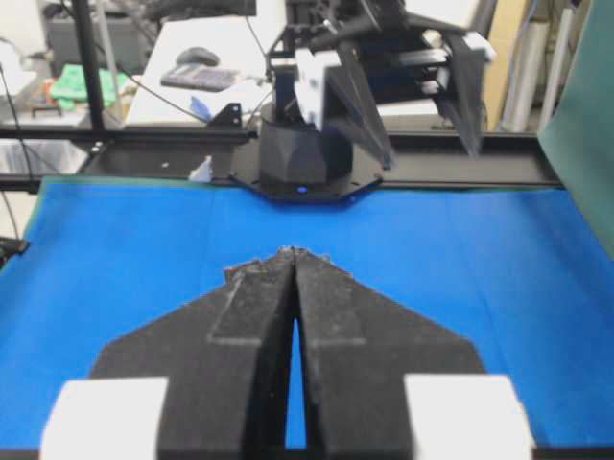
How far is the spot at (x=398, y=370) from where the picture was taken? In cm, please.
Close to 7.6 cm.
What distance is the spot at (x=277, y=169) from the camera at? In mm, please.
I'd estimate 776 mm.
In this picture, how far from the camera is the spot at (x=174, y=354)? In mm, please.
It's roughly 80 mm from the lens.
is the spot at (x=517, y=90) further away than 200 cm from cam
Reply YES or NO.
YES
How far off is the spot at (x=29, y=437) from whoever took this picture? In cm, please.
It's about 46.0 cm away.
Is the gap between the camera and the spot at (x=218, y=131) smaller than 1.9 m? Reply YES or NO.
YES
